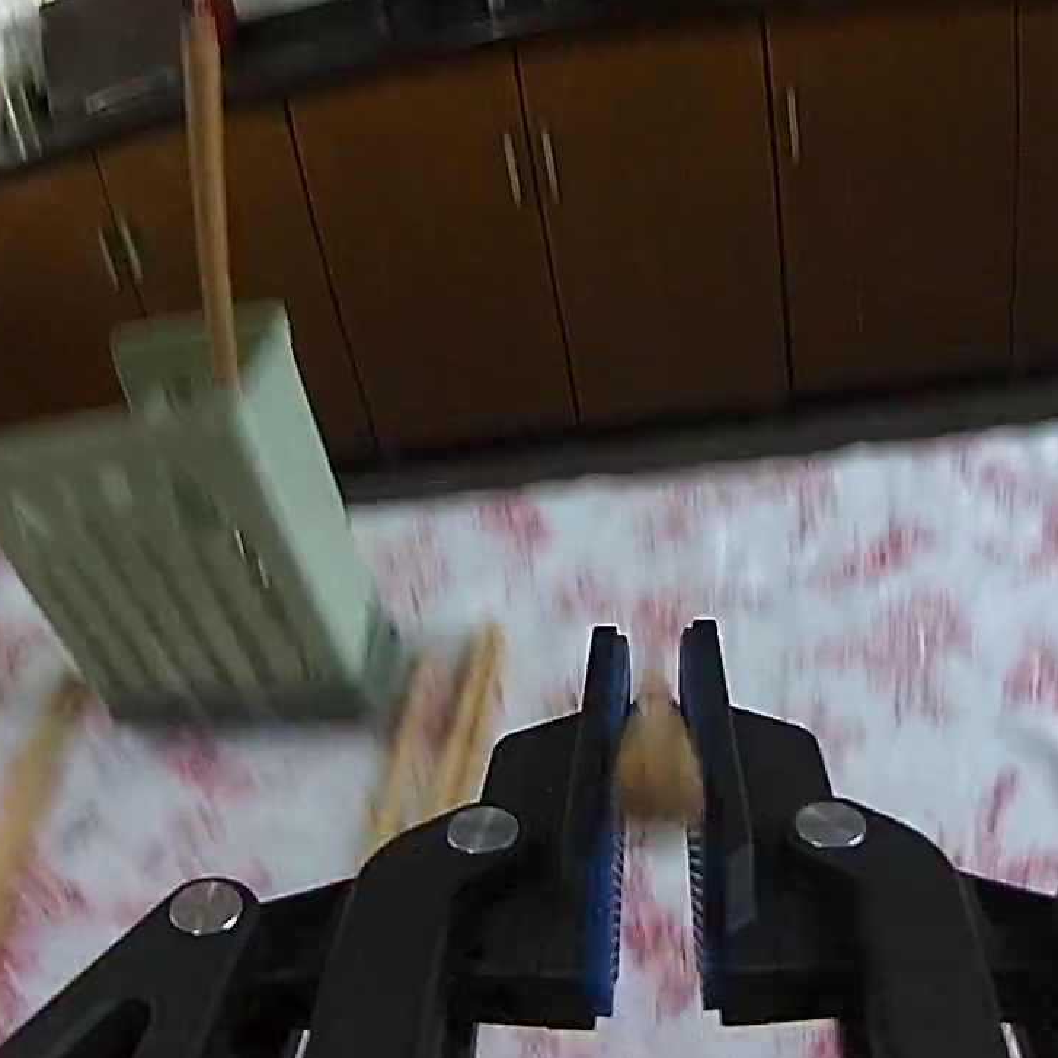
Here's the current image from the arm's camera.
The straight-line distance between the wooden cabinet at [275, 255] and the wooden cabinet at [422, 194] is 0.280 m.
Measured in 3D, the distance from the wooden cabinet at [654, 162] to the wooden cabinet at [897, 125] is 0.388 m.
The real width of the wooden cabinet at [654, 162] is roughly 0.366 m.
